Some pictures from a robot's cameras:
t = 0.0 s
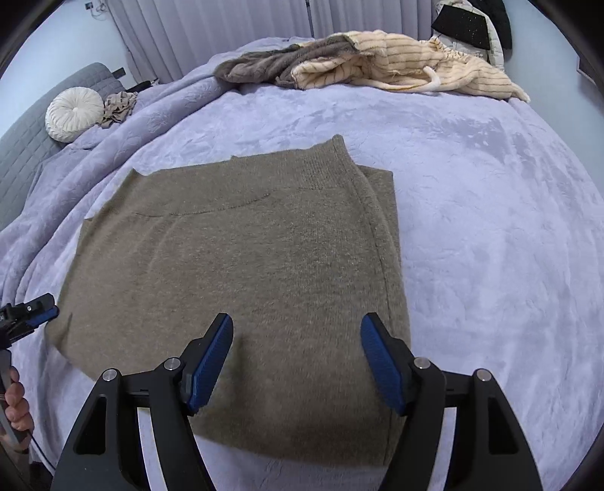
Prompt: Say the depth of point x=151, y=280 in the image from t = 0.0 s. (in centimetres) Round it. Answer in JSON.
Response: {"answer_cm": 19}

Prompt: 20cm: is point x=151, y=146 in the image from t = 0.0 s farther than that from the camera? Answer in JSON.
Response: {"answer": true}

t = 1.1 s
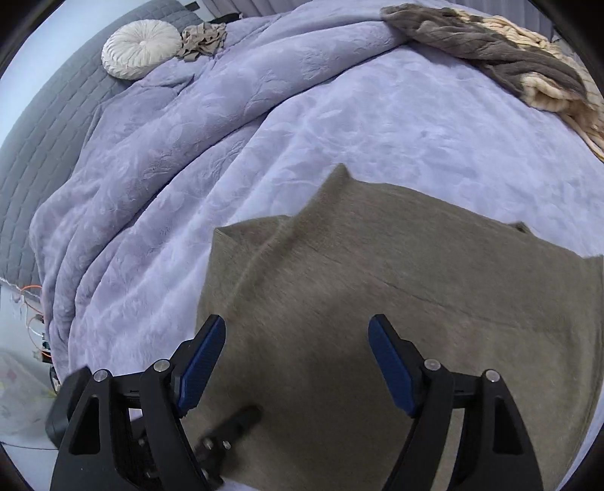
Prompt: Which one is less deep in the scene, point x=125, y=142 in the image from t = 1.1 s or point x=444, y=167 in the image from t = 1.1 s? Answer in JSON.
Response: {"answer": "point x=444, y=167 in the image from t = 1.1 s"}

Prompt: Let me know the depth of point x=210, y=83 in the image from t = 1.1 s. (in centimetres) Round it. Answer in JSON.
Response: {"answer_cm": 25}

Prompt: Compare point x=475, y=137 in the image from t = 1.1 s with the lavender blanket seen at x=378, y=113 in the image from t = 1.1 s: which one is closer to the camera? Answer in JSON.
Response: {"answer": "point x=475, y=137 in the image from t = 1.1 s"}

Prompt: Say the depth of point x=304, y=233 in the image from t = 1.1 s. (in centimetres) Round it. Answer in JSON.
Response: {"answer_cm": 20}

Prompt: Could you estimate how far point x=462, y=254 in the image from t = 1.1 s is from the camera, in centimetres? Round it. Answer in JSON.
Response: {"answer_cm": 15}

